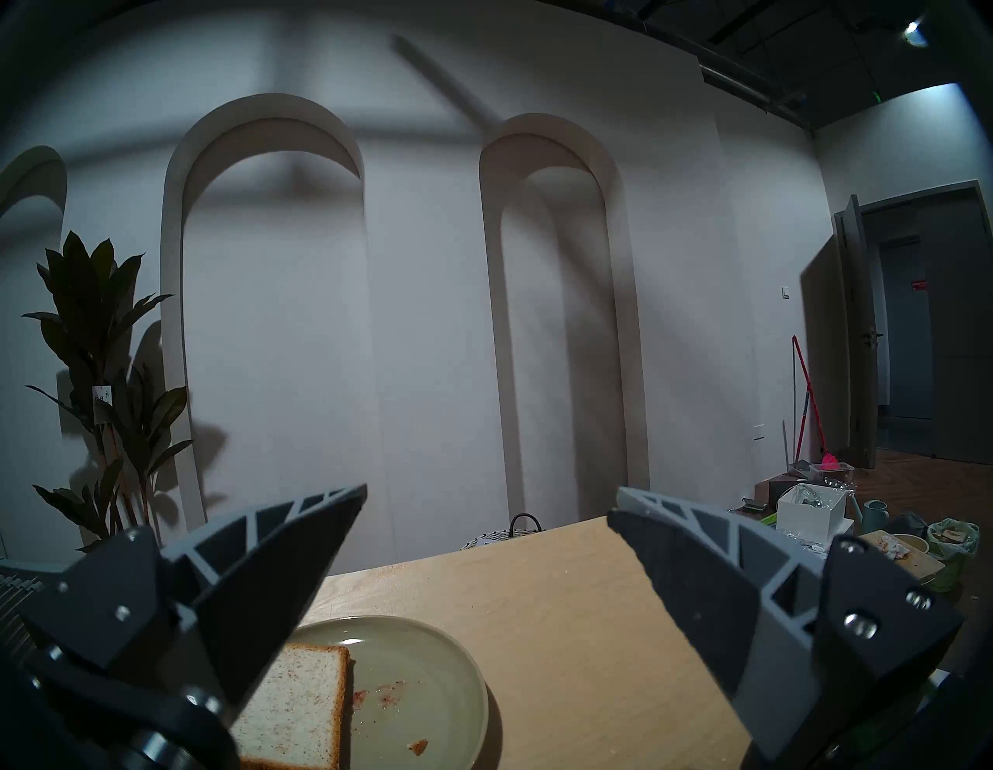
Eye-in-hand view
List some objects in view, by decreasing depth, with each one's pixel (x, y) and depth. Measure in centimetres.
- gray door: [862, 334]; 261.4 cm
- white box: [819, 525]; 123.8 cm
- green plate: [417, 698]; 23.0 cm
- bread slice: [293, 720]; 18.6 cm

